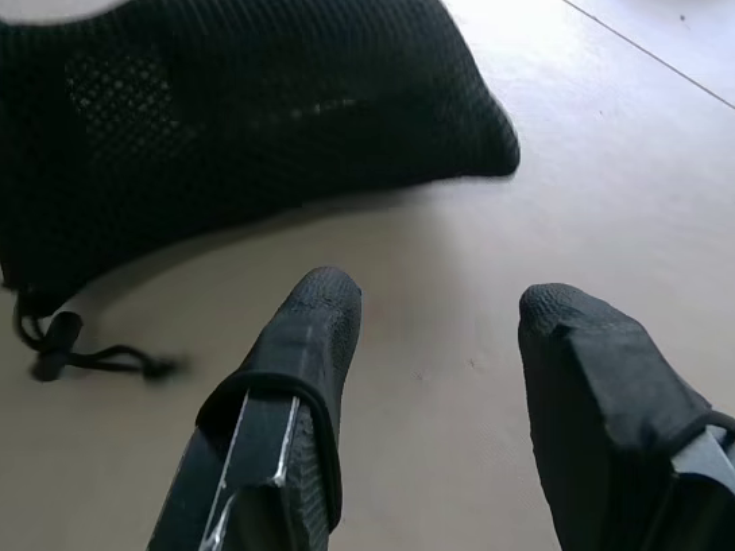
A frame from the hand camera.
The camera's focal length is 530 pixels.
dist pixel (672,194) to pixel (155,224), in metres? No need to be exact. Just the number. 0.18
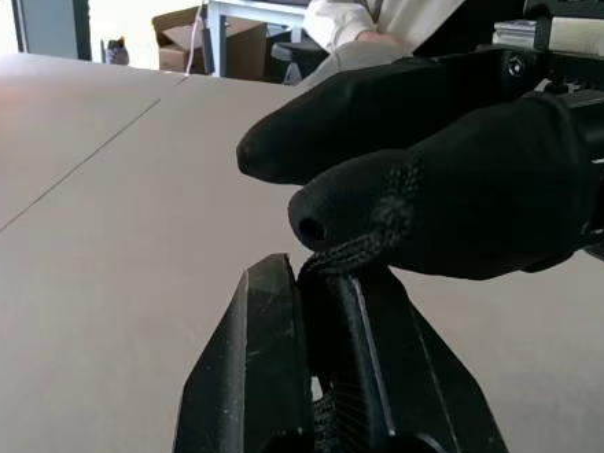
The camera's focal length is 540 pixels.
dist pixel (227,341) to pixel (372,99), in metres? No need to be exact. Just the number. 0.08
